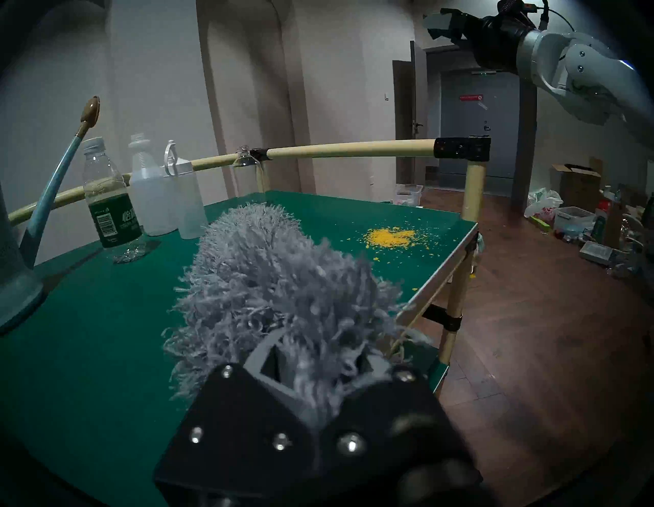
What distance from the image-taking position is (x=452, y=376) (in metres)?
0.945

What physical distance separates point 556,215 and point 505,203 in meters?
1.080

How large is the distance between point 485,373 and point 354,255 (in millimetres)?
1027

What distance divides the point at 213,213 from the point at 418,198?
68.33 inches

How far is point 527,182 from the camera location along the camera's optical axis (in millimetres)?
2479

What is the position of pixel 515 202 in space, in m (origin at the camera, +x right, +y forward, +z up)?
(2.383, 2.759, 0.607)

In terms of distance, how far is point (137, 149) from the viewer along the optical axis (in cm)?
39.6

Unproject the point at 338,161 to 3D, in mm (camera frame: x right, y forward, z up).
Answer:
(156, 2239, 827)

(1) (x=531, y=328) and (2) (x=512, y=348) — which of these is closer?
(2) (x=512, y=348)

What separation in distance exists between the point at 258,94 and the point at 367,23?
189.6 centimetres

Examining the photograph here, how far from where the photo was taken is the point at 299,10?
5.138 ft

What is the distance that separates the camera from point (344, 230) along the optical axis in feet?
1.230

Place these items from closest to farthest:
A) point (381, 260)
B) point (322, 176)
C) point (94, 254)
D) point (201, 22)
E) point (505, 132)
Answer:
point (381, 260) < point (94, 254) < point (201, 22) < point (322, 176) < point (505, 132)

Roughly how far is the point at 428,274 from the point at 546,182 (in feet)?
11.464

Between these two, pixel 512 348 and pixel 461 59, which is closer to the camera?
pixel 512 348

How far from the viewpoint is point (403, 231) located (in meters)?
0.352

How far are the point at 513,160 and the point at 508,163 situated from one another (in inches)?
3.76

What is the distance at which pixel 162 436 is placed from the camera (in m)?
0.115

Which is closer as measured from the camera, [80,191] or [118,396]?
[118,396]

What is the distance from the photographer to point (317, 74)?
183.6cm

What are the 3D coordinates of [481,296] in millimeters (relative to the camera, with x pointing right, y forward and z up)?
(941, 1379, -263)

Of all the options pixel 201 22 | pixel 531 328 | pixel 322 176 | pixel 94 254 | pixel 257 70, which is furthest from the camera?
pixel 322 176

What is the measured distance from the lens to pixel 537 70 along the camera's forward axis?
22.4cm
